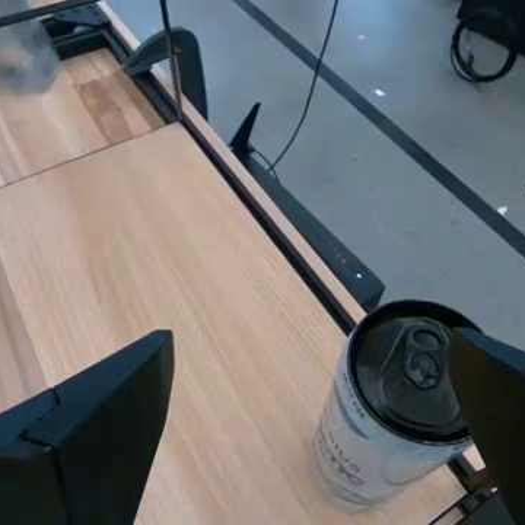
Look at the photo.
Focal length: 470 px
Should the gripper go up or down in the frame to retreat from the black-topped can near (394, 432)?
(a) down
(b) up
b
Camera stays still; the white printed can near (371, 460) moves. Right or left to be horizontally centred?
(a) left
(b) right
a
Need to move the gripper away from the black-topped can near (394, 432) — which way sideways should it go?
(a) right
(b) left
b
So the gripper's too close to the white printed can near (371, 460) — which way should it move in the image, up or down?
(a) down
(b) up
b
